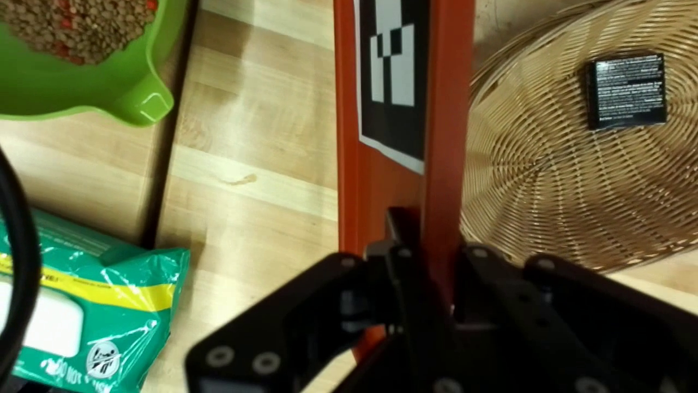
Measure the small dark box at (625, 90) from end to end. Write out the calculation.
Real size ≈ 4.7 cm
Edges: (622, 56), (629, 126)
Size in the image = √((629 − 622)² + (126 − 56)²) = 70 px
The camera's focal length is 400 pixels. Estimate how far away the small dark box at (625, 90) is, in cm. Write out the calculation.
Distance = focal length × real size / size in the image = 400 × 4.7 / 70 = 26.9 cm
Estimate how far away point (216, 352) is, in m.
0.085
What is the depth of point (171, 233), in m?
0.345
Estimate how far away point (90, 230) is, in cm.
33.1
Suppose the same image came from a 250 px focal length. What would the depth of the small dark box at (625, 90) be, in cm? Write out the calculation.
Distance = focal length × real size / size in the image = 250 × 4.7 / 70 = 16.8 cm
